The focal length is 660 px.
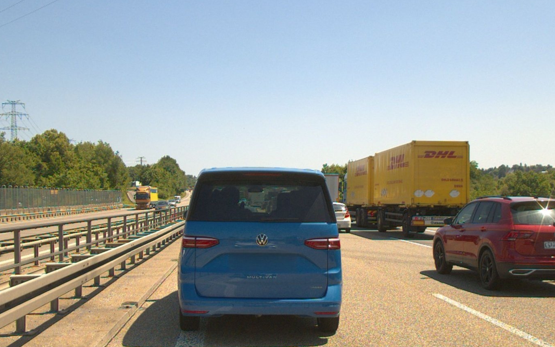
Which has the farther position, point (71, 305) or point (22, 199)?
point (22, 199)

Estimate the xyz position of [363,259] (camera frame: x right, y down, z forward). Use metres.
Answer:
(2.33, 2.22, 17.72)

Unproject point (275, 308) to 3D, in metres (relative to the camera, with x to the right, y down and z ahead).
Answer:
(-0.02, 1.37, 6.92)

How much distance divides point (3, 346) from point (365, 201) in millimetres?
33101

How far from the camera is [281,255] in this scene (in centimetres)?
711

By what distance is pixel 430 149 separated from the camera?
2875 centimetres

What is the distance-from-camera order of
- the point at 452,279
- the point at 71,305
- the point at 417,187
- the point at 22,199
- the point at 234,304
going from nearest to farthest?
the point at 234,304
the point at 71,305
the point at 452,279
the point at 417,187
the point at 22,199

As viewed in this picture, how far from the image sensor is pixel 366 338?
7376 mm

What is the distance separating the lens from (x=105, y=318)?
797cm

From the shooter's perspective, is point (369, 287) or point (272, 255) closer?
point (272, 255)

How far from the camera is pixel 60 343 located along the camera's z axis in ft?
21.5

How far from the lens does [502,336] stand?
25.0 feet

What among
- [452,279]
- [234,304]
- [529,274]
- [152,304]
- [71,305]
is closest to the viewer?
[234,304]

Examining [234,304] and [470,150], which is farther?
[470,150]

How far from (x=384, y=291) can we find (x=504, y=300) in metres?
1.95

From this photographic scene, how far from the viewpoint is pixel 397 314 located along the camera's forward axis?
9.16 meters

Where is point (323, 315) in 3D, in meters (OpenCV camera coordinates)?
(0.49, 1.45, 7.04)

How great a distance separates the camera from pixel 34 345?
6.42 m

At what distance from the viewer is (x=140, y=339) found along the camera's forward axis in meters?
7.12

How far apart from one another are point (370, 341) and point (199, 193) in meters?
2.44

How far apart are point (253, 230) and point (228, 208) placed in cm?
40

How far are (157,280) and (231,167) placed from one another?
5159mm

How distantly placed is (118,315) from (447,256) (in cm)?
836
